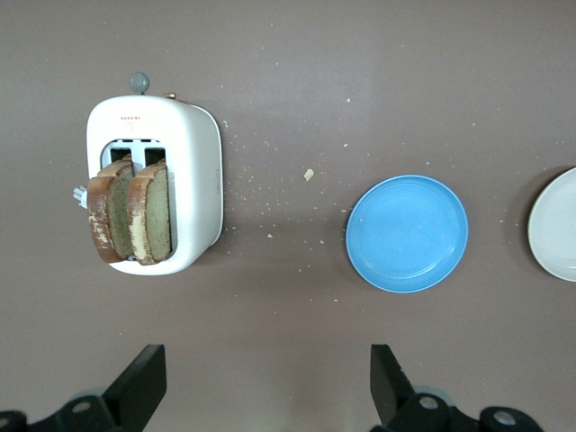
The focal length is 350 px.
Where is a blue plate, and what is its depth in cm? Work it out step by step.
Pixel: (407, 231)
Edges: (346, 233), (467, 233)
Apparent span = 467 - 346 = 121 px
Real span ≈ 19.7 cm
Distance = focal length · real span / apparent span = 350 · 19.7 / 121 = 57.0 cm
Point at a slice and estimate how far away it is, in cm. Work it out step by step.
Pixel: (109, 186)
Edges: (110, 165), (110, 262)
Apparent span = 262 - 165 = 97 px
Real span ≈ 10.8 cm
Distance = focal length · real span / apparent span = 350 · 10.8 / 97 = 39.0 cm
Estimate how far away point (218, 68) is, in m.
0.542
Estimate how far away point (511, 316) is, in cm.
61.7
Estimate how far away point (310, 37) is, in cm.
53.0
